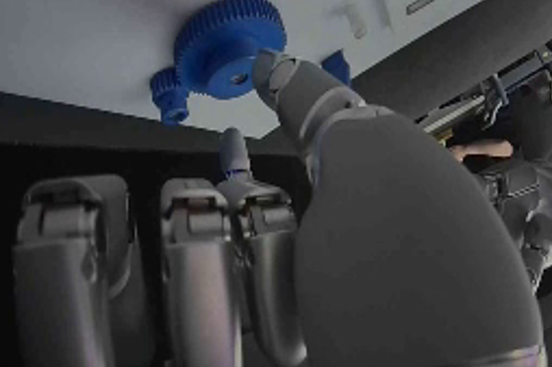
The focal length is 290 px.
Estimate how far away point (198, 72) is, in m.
0.138
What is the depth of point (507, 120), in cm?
145.9
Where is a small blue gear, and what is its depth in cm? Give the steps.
Location: (214, 53)
Edge pixels: (191, 90), (263, 0)
Apparent size = √((263 - 191)² + (90 - 0)²) = 115 px
Real size ≈ 5.3 cm
Depth = focal length × real size / apparent size = 290 × 5.3 / 115 = 13.4 cm
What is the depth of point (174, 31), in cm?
12.3
